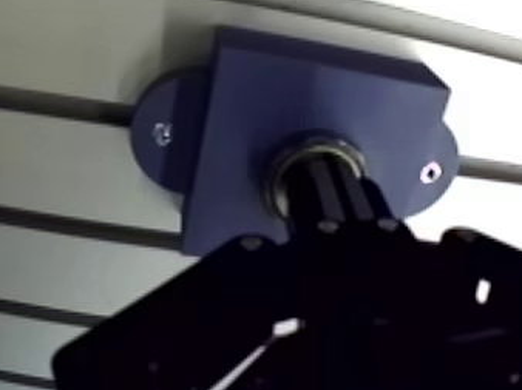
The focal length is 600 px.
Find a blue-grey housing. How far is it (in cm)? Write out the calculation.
Position in the image: (323, 110)
Edges: (134, 156), (448, 96)
Apparent size = sqrt((448 - 134)^2 + (156 - 96)^2) = 320 px
True size ≈ 10.5 cm
Depth = focal length * true size / apparent size = 600 * 10.5 / 320 = 19.7 cm
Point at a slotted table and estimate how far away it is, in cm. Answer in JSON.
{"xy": [37, 156], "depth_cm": 20.9}
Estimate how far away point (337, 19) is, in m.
0.197
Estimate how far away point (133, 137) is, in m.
0.196
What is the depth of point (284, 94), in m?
0.176
